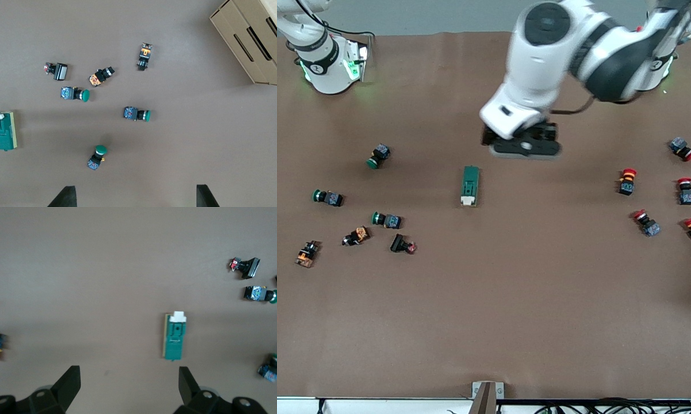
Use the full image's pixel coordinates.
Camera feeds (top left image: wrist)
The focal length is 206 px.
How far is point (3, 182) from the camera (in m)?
0.712
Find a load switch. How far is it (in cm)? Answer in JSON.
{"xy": [3, 130], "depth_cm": 63.2}
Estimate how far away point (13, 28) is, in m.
0.608
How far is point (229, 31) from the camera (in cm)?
53.7
